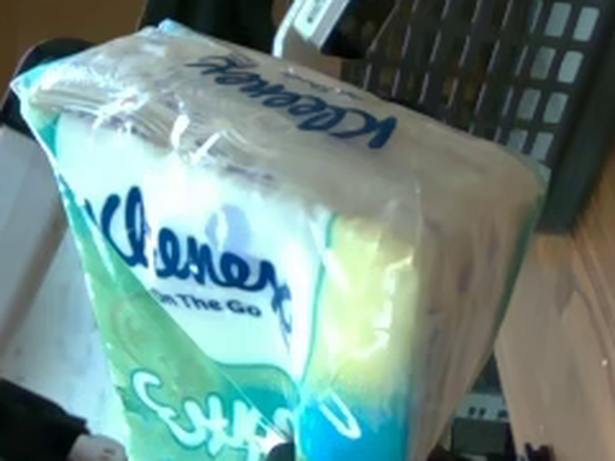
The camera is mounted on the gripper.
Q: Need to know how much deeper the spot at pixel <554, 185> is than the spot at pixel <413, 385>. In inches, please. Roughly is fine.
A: 24 in.
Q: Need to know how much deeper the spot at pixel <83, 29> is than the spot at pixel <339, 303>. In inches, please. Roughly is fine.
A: 35 in.
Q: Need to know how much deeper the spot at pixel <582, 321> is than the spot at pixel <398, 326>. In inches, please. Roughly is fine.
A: 23 in.
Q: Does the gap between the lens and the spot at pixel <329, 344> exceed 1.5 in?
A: Yep.
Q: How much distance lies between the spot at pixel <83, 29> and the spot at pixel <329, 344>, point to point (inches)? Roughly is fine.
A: 37 in.
